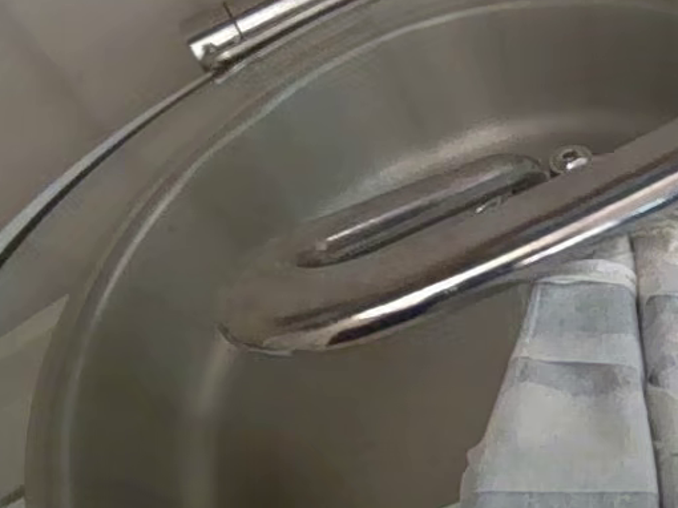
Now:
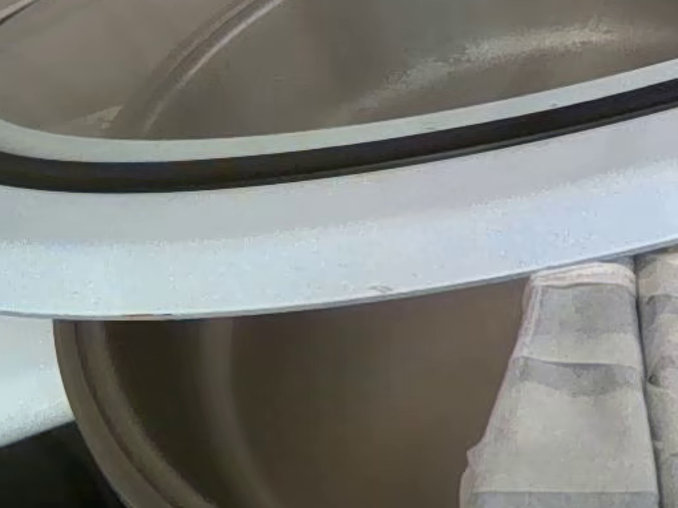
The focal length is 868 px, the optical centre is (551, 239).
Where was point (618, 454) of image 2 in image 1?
on the gripper
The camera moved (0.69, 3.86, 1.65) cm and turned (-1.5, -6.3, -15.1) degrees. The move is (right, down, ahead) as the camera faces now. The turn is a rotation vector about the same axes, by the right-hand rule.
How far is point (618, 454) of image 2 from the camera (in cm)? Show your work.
In image 1: it moves with the camera, so can't triangulate
Depth by eye ≈ 8.5 cm
